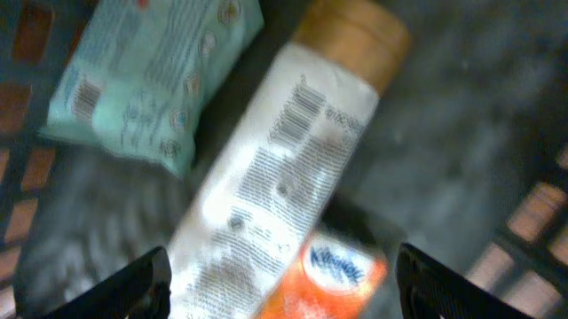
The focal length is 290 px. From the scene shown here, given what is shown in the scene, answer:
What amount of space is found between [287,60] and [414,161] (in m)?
0.090

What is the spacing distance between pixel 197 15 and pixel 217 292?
0.135 meters

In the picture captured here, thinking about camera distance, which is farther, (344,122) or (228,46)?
(228,46)

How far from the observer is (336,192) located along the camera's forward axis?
0.542 ft

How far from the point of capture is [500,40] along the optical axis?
0.461ft

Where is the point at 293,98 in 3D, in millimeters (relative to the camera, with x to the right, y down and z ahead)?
(3, -24, 114)

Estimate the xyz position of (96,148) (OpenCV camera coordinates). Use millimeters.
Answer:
(-117, -7, 177)

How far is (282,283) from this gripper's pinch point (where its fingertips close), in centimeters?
5.9

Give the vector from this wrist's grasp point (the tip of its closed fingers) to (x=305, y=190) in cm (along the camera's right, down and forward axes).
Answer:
(1.0, -2.0, 3.0)

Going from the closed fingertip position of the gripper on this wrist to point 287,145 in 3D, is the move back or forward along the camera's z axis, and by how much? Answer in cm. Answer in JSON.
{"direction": "forward", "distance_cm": 2.4}

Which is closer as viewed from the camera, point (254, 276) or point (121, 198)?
point (254, 276)

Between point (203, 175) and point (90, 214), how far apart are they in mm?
86

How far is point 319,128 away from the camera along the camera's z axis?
0.116 metres

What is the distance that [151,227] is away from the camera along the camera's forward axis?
18.6 cm

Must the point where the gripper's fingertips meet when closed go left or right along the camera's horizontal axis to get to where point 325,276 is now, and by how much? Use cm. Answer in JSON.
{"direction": "right", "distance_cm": 2.1}

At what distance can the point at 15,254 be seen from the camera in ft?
0.573

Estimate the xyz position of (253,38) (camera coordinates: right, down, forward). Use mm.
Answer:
(-17, -66, 155)

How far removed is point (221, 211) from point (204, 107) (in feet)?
0.209

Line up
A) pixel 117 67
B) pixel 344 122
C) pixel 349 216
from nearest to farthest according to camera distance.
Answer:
pixel 344 122 < pixel 117 67 < pixel 349 216

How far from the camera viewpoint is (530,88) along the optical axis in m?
0.143

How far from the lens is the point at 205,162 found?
0.172 m

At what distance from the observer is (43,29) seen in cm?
12.5

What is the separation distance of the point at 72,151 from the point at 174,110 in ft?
0.271

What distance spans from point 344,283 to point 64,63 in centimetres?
17.8

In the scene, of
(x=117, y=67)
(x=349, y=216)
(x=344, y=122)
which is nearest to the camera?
(x=344, y=122)

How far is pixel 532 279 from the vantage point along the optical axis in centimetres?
11.8
